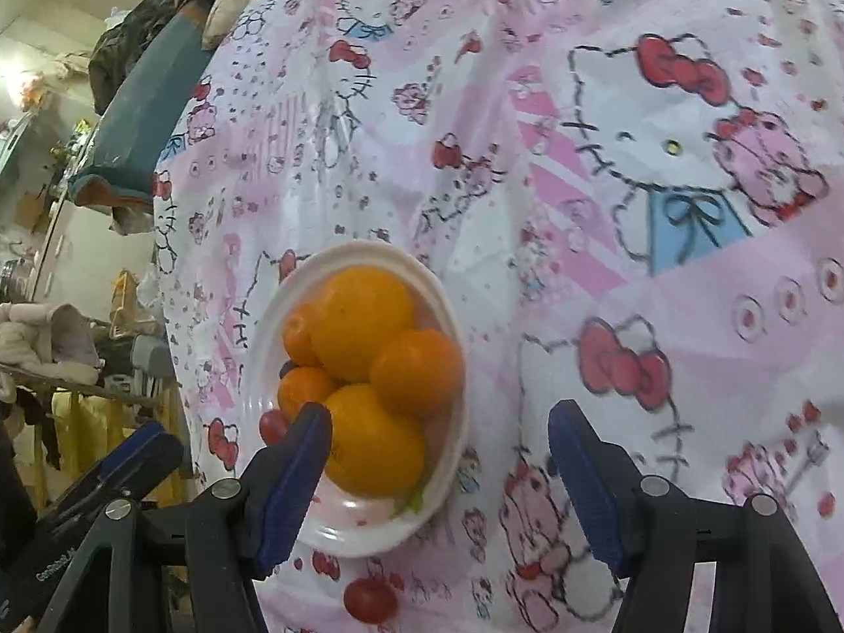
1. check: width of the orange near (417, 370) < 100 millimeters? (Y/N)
Y
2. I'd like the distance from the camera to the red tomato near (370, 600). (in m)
0.190 meters
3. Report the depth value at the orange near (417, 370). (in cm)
17.3 centimeters
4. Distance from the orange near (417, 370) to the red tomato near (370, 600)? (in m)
0.151 meters
